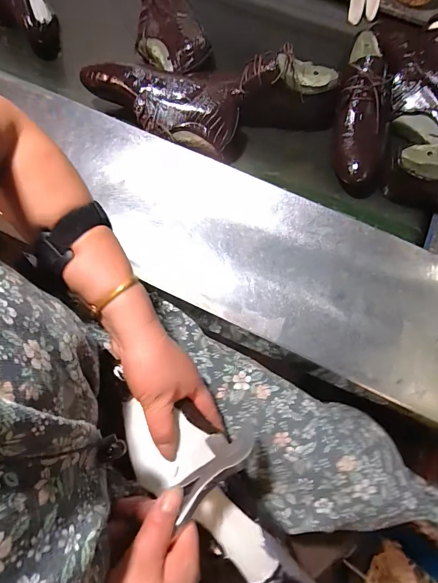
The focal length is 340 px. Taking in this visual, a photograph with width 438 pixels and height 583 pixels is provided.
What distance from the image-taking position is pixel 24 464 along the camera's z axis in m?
0.18

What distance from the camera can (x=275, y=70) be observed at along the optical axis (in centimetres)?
52.0

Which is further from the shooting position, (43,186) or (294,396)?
(294,396)

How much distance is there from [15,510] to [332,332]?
0.39 metres

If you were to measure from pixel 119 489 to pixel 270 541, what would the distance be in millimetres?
170

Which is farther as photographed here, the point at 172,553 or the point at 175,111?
the point at 175,111

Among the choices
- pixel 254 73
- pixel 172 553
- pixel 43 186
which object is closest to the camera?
pixel 172 553

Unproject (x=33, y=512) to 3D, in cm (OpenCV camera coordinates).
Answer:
(-9.5, 11.4, 17.3)

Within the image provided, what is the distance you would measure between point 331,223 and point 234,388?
285 millimetres

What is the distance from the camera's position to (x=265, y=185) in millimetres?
514

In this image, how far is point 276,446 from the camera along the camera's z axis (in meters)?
0.37

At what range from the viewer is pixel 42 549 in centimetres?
17.4

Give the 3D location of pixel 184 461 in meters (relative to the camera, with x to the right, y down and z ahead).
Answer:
(-0.032, 0.161, 0.319)

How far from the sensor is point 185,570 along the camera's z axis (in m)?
0.25

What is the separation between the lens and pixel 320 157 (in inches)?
24.54

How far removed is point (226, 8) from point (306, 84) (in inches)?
13.81

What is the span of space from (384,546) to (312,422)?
658 millimetres

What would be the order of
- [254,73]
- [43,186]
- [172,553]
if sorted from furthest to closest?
[254,73], [43,186], [172,553]

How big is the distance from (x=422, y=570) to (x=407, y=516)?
470 millimetres

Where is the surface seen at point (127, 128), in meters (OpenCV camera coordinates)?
(-0.148, -0.264, 0.544)

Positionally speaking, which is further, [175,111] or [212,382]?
[175,111]

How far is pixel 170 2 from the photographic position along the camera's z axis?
0.59 meters

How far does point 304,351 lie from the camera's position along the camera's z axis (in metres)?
0.45
